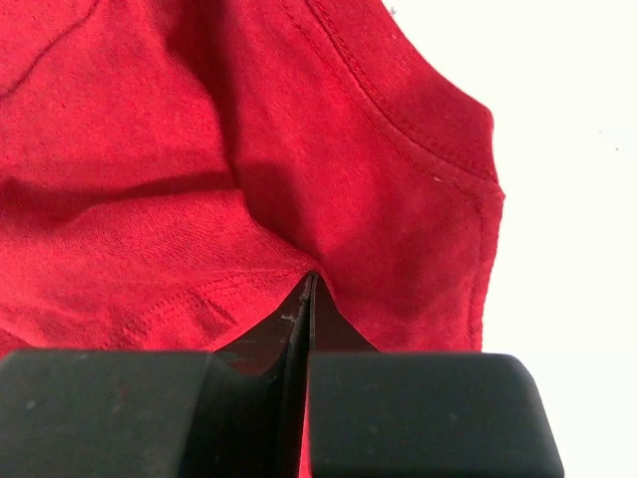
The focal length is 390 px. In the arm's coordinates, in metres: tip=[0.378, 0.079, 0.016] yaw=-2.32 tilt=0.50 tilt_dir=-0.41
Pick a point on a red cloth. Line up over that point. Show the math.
Red cloth: pixel (202, 151)
Spot straight below the gripper: (312, 286)
Gap right in the picture ≈ -0.036 m
Gap up in the picture ≈ 0.052 m
Picture right, in the arm's axes = (cos(yaw), sin(yaw)) = (cos(-2.32), sin(-2.32)) = (-0.681, -0.732)
Picture up, in the arm's axes = (-sin(yaw), cos(yaw)) = (0.732, -0.681)
Move = gap right · picture right + gap up · picture up = -0.036 · (-0.681, -0.732) + 0.052 · (0.732, -0.681) = (0.063, -0.009) m
Goal = tip + move = (0.378, 0.079) + (0.063, -0.009) = (0.441, 0.070) m
Length of the move = √(0.063² + (-0.009)²) = 0.064 m
Already lined up (within 0.02 m)? 0.064 ≥ 0.02, so no
